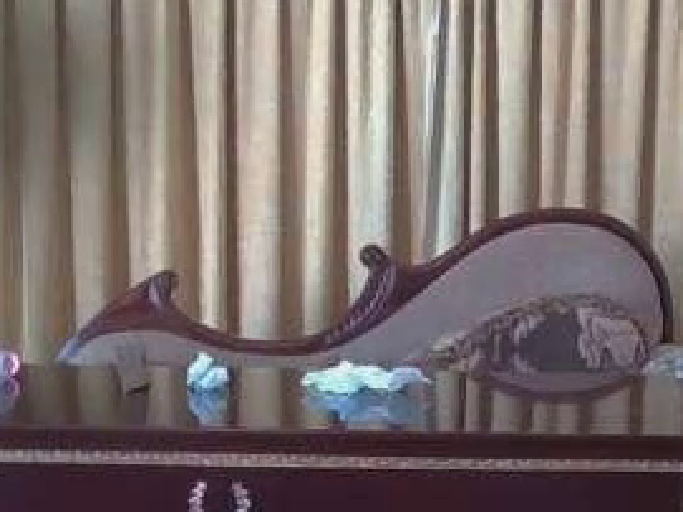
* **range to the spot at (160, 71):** 326.0 cm.
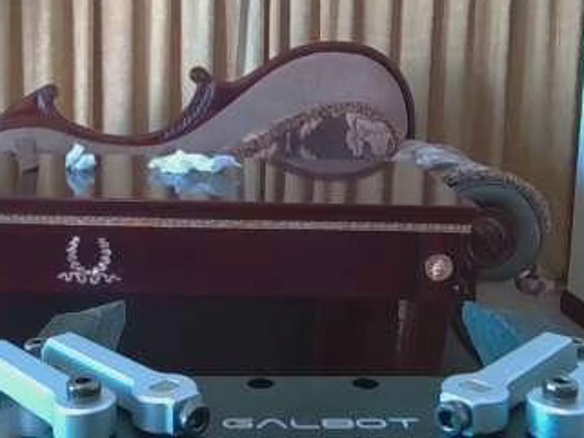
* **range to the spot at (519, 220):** 189.0 cm.
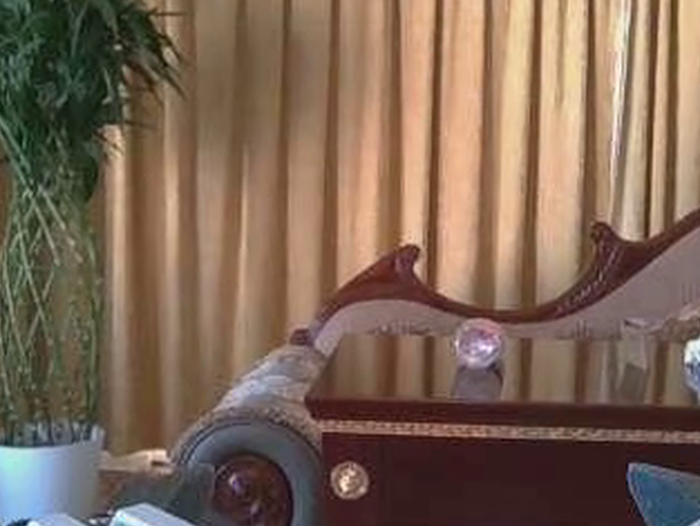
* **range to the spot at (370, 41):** 308.8 cm.
